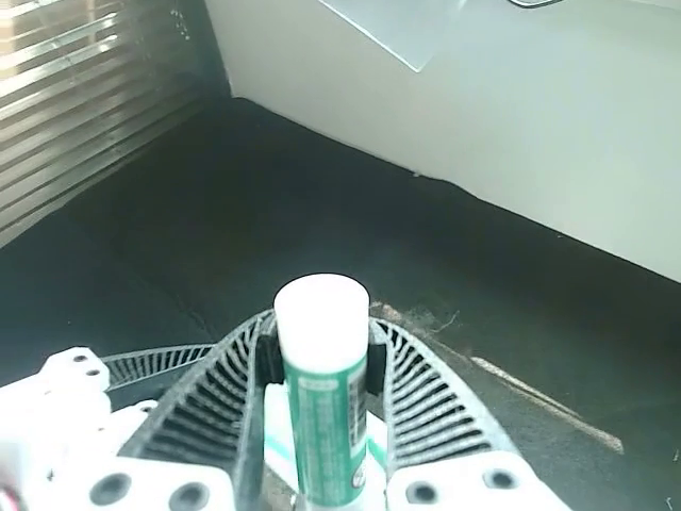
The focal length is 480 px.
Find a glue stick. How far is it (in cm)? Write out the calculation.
Position in the image: (320, 409)
Edges: (288, 392), (364, 392)
Size in the image = 364 − 288 = 76 px
Physical size ≈ 2.0 cm
Distance from the camera = focal length × physical size ÷ size in the image = 480 × 2.0 ÷ 76 = 12.6 cm
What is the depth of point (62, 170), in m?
0.637
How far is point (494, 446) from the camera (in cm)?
8.6
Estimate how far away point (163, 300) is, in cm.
51.5
